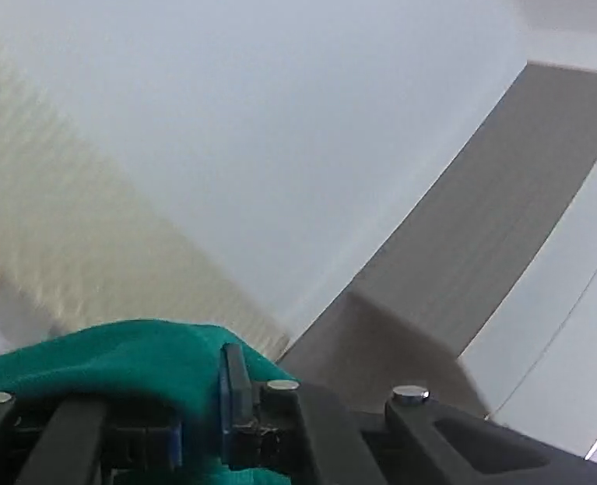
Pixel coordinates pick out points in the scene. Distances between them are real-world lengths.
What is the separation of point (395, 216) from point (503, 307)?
0.54 meters

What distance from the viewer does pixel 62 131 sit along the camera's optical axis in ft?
3.92

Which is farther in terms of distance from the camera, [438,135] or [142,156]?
[438,135]

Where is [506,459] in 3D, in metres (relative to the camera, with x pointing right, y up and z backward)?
(0.033, -0.033, -0.082)

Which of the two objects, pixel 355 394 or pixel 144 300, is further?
pixel 355 394

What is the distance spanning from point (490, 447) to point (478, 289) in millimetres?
1502

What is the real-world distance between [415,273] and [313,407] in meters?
1.61

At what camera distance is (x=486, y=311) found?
1.46m

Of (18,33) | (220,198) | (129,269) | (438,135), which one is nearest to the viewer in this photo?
(18,33)

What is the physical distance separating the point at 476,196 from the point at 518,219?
18.1 centimetres

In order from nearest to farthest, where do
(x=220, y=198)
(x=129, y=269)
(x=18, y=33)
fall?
(x=18, y=33), (x=129, y=269), (x=220, y=198)

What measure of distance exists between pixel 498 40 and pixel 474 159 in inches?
18.90

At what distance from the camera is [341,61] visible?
1.61m

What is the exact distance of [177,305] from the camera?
145.3 centimetres

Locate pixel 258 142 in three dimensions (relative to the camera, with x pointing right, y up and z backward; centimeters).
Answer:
(-10.6, 26.9, -154.9)

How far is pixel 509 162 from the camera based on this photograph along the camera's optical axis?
1760 millimetres

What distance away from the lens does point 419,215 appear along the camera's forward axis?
1.82m

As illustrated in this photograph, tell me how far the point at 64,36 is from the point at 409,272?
112.5 centimetres

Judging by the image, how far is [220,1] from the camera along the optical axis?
1381 mm

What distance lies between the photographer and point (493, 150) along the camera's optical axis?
1829mm

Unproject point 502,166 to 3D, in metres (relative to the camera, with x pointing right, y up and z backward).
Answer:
(0.652, 0.231, -1.765)

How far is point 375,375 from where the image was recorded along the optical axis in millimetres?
1952

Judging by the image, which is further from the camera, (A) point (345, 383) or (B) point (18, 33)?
(A) point (345, 383)
